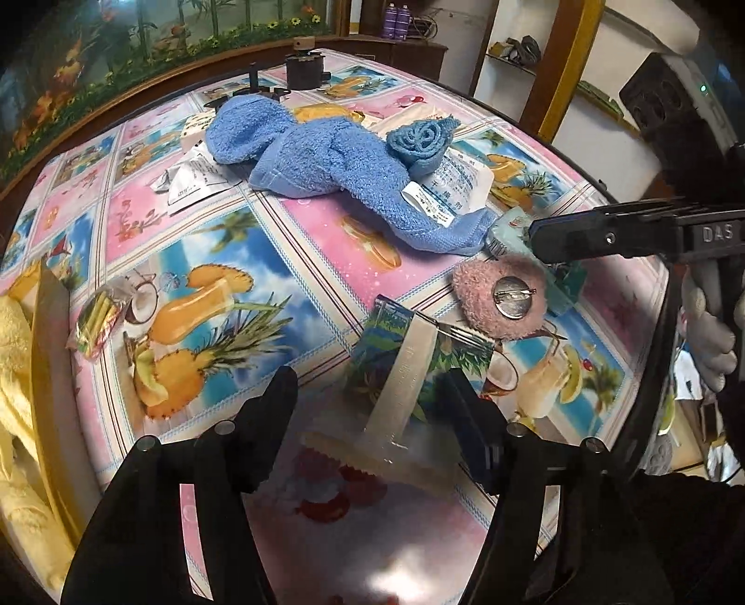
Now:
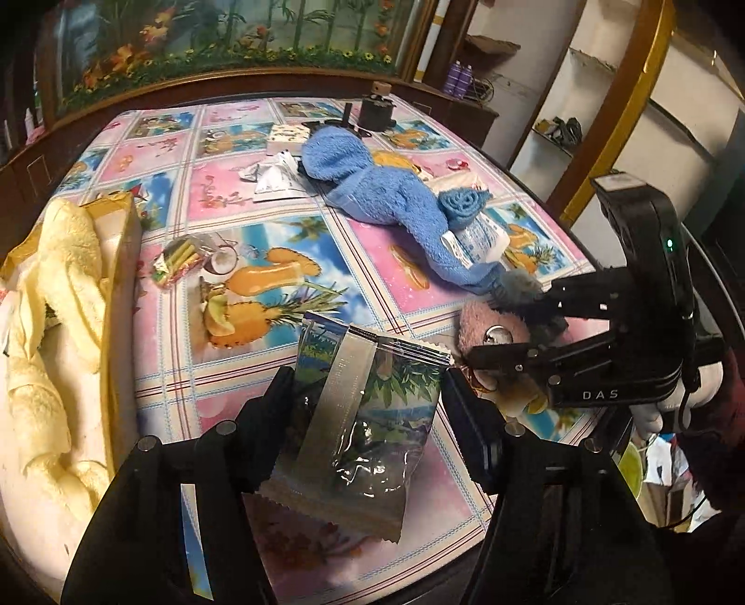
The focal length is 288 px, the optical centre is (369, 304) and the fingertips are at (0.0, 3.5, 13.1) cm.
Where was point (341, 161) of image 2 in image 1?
[256, 133]
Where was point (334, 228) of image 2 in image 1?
[265, 218]
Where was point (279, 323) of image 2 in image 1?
[213, 371]
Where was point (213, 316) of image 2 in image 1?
[143, 380]
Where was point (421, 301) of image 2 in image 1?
[393, 287]
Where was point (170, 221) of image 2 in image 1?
[91, 271]
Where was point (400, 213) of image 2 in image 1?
[338, 174]
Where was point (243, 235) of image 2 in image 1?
[161, 262]
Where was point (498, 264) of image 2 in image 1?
[487, 210]
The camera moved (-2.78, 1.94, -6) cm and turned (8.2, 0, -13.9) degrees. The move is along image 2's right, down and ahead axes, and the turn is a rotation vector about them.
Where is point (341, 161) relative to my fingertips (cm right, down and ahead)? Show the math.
Same point in image 1: (256, 133)
Lens distortion: too large to triangulate
Depth ≈ 25.6 cm
Right of the camera ≈ -2.7 cm
Down from the camera ≈ -14.0 cm
Offset = (right, down, depth) - fingertips = (-2.7, -14.0, 25.6) - (0.0, 3.5, 13.1) = (-2.7, -17.5, 12.5) cm
Between the fingers? no
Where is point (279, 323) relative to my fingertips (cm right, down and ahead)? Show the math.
Same point in image 1: (213, 371)
Lens distortion: too large to triangulate
Depth ≈ 18.3 cm
Right of the camera ≈ -5.9 cm
Down from the camera ≈ 1.3 cm
Offset = (right, down, depth) - fingertips = (-5.9, 1.3, 18.3) - (0.0, 3.5, 13.1) = (-5.9, -2.2, 5.2) cm
Between the fingers? no
